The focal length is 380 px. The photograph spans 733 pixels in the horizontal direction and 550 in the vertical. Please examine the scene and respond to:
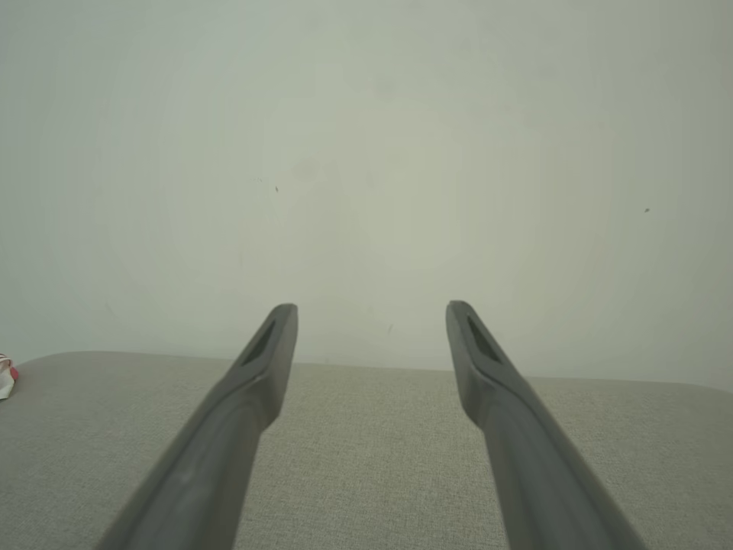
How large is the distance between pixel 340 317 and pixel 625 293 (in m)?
0.463

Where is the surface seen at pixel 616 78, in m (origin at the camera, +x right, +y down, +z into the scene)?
(0.340, -0.268, 0.501)

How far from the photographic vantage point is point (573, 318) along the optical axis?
0.573 m

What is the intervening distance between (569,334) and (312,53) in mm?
596

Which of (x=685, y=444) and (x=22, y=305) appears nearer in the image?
(x=685, y=444)

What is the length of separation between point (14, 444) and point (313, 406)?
30.5cm

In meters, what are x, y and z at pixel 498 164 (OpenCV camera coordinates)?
(0.197, -0.163, 0.557)

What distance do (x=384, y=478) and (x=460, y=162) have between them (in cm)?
45.4

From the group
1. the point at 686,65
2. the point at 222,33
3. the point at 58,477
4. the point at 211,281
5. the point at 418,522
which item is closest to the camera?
the point at 418,522

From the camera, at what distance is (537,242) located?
1.853ft

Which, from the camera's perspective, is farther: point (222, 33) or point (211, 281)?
point (211, 281)

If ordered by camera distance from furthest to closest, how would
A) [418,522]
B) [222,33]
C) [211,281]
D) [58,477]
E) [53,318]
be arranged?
[53,318], [211,281], [222,33], [58,477], [418,522]

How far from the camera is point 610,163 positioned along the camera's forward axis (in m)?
0.521

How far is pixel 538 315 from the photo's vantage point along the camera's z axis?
1.919ft

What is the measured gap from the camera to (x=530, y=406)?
71 millimetres

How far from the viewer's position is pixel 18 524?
27.3 centimetres

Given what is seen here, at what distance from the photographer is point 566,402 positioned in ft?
1.306

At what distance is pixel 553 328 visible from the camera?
0.583m

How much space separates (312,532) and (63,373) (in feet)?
1.599

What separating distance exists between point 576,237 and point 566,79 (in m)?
0.220

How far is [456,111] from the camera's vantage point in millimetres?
559

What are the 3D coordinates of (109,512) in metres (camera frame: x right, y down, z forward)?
(-0.202, 0.185, 0.279)

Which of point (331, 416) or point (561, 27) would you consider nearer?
point (331, 416)
